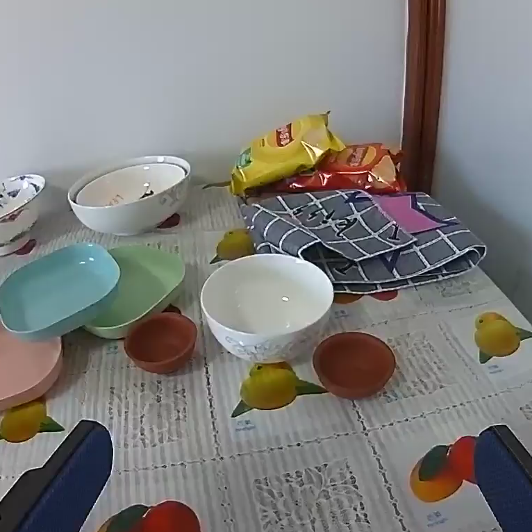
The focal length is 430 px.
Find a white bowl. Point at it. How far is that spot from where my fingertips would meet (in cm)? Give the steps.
Where the fingertips would meet: at (296, 422), depth: about 12.9 cm
White bowl: at (267, 305), depth: about 43.5 cm
Forward = object depth - fingertip depth = 43.5 - 12.9 = 30.6 cm
Right of the fingertips: about -2.7 cm
Down from the fingertips: about -3.5 cm
Total distance = sqrt(forward^2 + right^2 + down^2) = sqrt(30.6^2 + (-2.7)^2 + (-3.5)^2) = 30.9 cm
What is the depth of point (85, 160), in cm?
66.8
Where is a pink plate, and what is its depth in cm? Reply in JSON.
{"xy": [1, 371], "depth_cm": 38.3}
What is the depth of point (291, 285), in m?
0.434
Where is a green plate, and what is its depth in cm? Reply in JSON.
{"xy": [151, 273], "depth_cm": 51.1}
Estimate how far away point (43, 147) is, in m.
0.627
